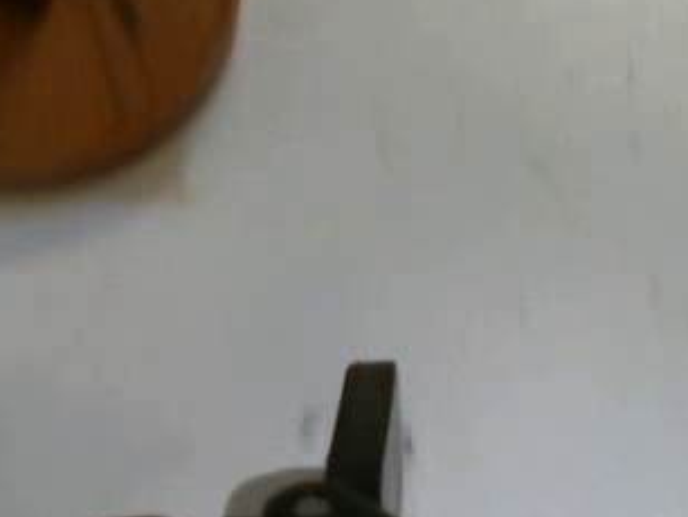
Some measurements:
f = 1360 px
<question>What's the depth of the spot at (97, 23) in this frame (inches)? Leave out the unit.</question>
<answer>18.1</answer>
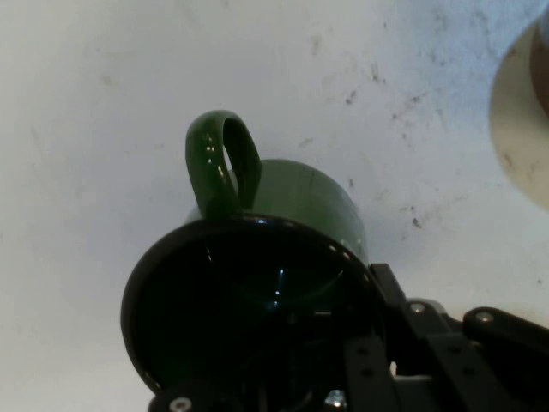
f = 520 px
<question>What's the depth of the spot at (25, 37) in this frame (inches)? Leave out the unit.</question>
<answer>12.8</answer>
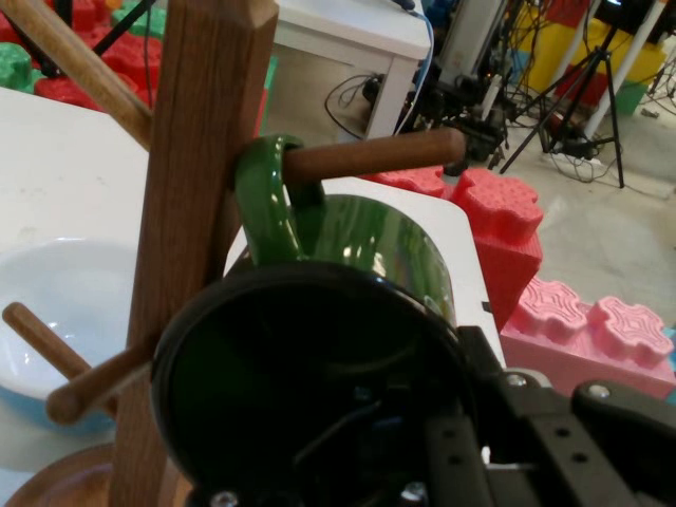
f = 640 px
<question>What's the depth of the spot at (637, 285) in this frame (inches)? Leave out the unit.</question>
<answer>71.1</answer>
